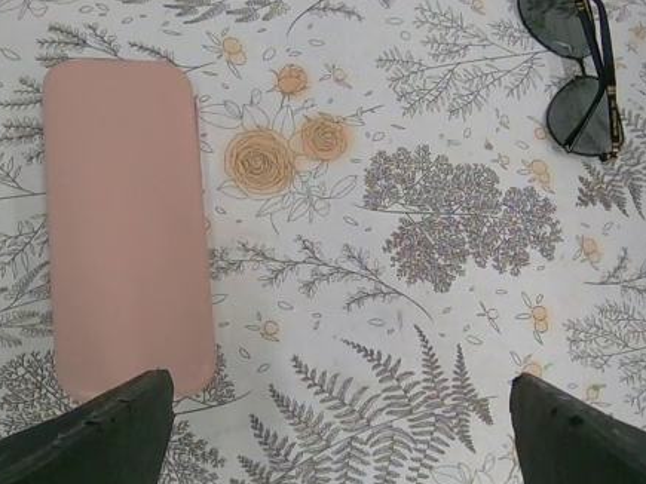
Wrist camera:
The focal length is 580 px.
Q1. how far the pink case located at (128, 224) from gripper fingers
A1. About 16.2 centimeters from the pink case located at (128, 224).

